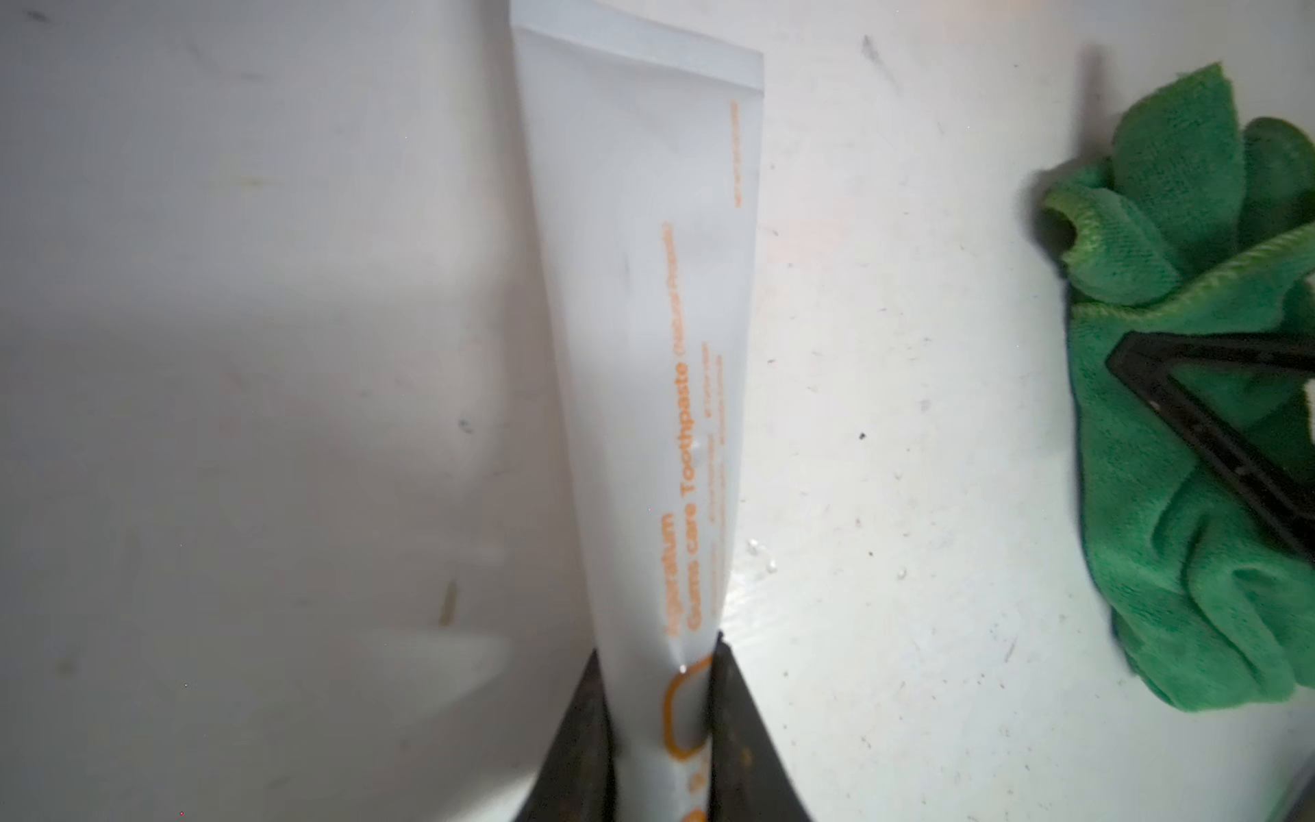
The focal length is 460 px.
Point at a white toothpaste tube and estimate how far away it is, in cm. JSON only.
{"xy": [641, 98], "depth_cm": 9.1}
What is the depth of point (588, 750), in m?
0.068
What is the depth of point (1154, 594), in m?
0.166
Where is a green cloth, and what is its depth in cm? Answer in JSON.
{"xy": [1189, 255], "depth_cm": 14.1}
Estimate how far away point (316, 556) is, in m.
0.080
